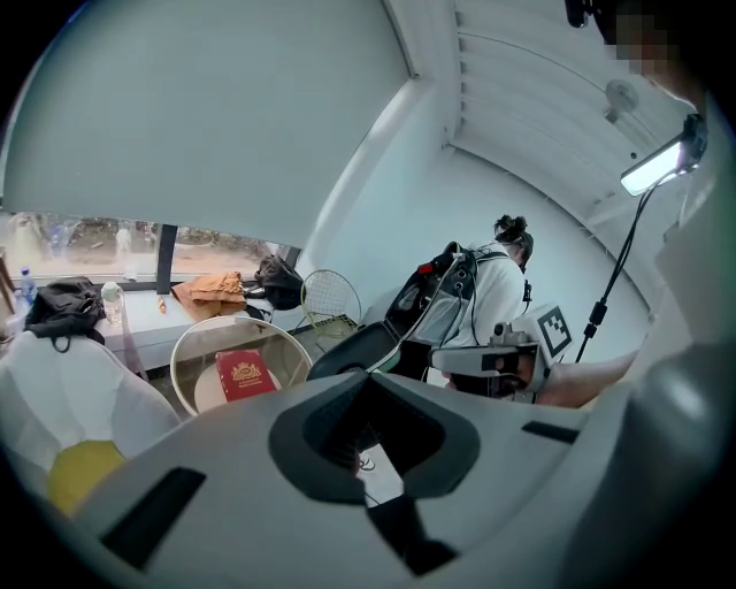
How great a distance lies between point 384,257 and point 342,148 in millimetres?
1252

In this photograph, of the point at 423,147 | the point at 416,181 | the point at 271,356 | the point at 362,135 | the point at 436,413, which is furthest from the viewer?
the point at 416,181

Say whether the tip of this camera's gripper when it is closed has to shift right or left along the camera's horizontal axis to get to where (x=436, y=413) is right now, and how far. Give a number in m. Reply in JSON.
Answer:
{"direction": "right", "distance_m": 0.020}

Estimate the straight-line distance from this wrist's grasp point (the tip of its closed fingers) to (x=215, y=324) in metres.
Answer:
0.942

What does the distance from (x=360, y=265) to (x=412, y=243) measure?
0.725 meters

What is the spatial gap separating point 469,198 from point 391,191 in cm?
107.4

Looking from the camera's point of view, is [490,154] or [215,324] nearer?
[215,324]

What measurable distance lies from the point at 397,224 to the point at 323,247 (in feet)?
3.337

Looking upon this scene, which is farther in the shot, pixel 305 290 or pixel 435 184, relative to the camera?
pixel 435 184

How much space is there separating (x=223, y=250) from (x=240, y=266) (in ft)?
0.756

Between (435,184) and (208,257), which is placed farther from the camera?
(435,184)

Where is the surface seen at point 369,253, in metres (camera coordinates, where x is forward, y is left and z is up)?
(1.769, -0.006, 0.393)

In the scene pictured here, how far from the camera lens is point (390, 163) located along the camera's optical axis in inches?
48.56

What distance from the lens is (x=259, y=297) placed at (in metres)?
1.076

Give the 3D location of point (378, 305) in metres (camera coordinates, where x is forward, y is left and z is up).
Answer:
(2.159, -0.122, -0.173)

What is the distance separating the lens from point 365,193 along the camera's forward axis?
121.8 cm

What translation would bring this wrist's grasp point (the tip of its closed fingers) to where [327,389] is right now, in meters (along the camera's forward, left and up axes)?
(-0.026, 0.030, 0.001)

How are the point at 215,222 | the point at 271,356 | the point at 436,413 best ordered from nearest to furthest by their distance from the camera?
the point at 436,413
the point at 215,222
the point at 271,356

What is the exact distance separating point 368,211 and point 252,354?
1287 millimetres

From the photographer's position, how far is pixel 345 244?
1.384 meters

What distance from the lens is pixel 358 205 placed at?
123.5 centimetres

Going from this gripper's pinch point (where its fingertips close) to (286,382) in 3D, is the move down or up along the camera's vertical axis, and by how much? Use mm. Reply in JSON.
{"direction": "down", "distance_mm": 464}

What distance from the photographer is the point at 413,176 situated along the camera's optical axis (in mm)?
1621

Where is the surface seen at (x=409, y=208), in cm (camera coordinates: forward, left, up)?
(195.5, -49.2, 100.2)

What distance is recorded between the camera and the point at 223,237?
1.133m

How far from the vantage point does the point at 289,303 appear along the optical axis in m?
1.144

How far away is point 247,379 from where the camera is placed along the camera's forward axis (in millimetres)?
503
